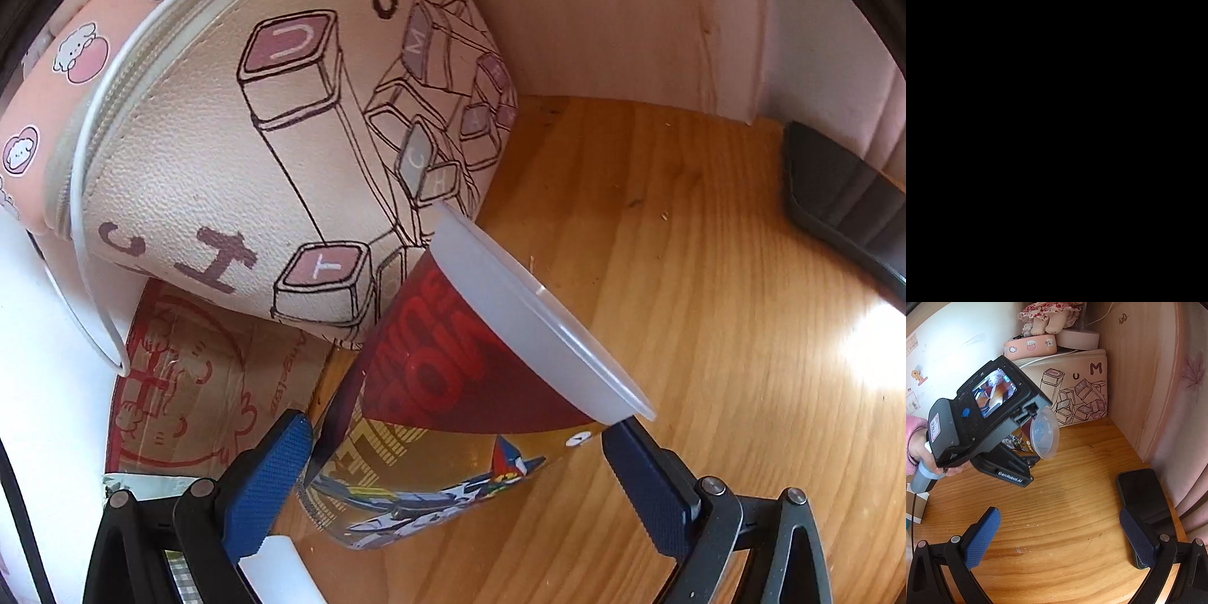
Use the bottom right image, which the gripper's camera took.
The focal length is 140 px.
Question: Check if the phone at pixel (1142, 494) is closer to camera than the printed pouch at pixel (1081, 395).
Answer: Yes

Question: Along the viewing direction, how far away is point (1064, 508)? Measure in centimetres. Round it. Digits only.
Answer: 19

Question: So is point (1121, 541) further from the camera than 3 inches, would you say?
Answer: Yes

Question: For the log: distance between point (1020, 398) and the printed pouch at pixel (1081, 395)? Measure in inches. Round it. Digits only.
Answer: 7

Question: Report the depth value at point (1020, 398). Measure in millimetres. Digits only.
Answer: 116

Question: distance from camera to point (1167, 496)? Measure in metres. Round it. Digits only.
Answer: 0.17

